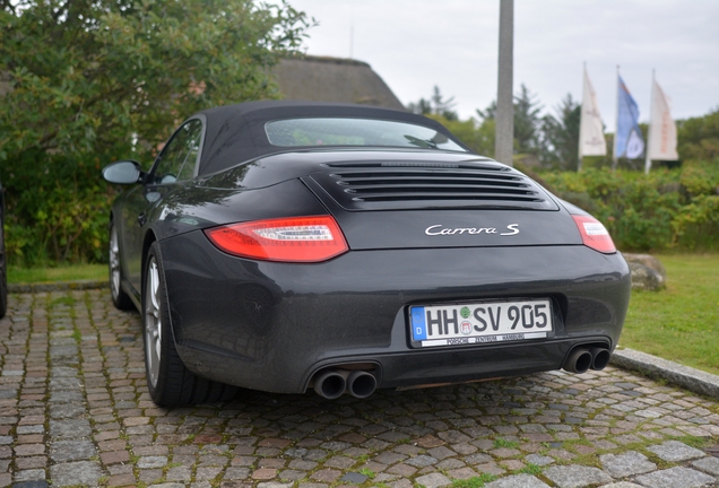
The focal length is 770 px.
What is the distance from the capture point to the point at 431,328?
9.50 feet

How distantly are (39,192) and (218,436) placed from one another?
19.5ft

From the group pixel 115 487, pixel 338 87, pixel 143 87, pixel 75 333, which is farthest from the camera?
pixel 338 87

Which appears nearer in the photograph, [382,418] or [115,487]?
[115,487]

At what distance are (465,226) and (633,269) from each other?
4.61 m

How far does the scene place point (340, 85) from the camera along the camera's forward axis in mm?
34250

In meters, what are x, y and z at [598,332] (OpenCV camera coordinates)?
(1.00, 0.37, 3.23)

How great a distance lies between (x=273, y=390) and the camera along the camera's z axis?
2.89 metres

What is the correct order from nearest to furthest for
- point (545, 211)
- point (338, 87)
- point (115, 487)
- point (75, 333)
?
point (115, 487) < point (545, 211) < point (75, 333) < point (338, 87)

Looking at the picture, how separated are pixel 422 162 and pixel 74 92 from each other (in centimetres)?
535

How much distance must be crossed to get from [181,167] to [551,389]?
2.38 m

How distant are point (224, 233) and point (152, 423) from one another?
1.04 meters

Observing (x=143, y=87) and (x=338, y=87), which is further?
(x=338, y=87)

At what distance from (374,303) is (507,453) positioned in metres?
0.87

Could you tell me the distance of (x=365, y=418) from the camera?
354cm

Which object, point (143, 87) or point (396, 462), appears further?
point (143, 87)

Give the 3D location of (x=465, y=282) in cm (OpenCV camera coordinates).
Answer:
(40, 15, 290)

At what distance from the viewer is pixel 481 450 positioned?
312 cm

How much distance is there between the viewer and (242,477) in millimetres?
2848

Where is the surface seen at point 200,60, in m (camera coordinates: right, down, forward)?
(-1.56, -1.80, 7.59)

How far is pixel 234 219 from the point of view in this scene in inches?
119

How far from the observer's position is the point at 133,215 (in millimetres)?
4906

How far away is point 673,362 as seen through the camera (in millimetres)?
4406
